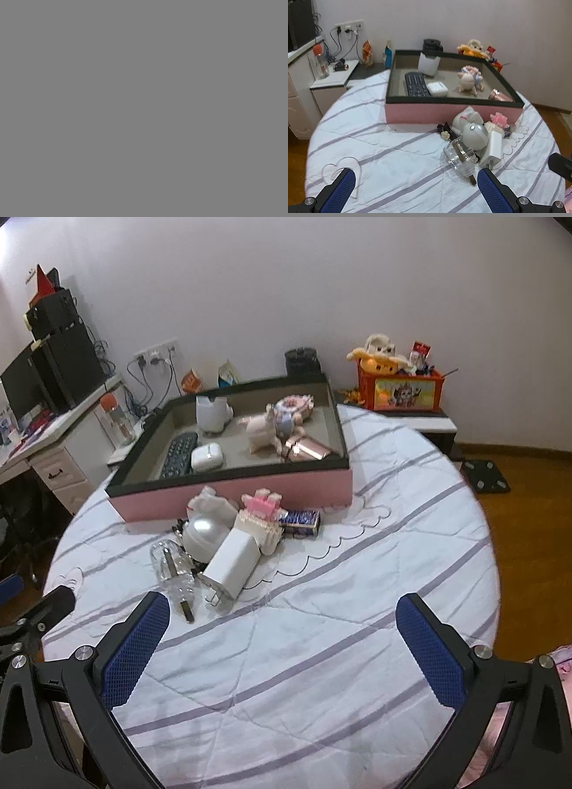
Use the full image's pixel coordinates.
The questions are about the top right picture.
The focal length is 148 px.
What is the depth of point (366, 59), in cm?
101.8
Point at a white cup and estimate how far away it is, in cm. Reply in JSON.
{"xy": [428, 65], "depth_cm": 35.7}
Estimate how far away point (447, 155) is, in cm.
21.2
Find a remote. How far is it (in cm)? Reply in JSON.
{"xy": [415, 84], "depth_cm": 32.2}
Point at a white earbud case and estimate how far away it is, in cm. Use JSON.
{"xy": [437, 88], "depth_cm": 30.9}
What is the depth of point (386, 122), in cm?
26.3
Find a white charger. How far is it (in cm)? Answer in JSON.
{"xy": [494, 149], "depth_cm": 19.6}
